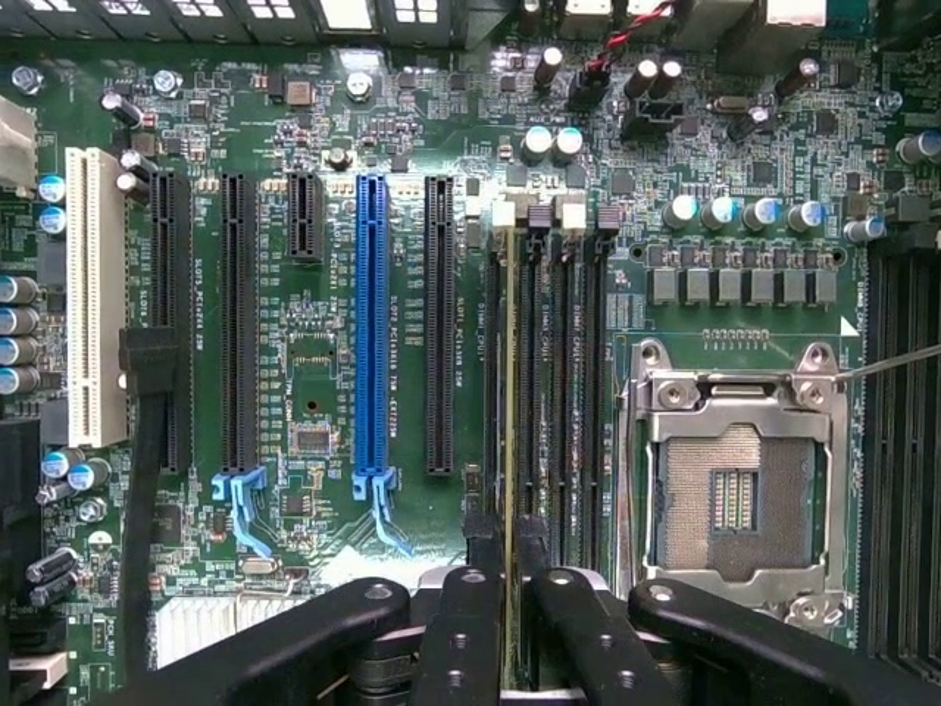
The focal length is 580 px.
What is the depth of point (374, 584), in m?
0.103
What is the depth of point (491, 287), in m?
0.181
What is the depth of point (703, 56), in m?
0.185
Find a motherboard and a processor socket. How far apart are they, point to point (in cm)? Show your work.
Motherboard: pixel (403, 302), depth: about 18.3 cm
Processor socket: pixel (732, 455), depth: about 18.5 cm
Offset in the image plane: about 11.6 cm
Depth offset = 18.5 - 18.3 = 0.2 cm
Distance = sqrt(offset in the image plane^2 + depth offset^2) = sqrt(11.6^2 + 0.2^2) = 11.6 cm
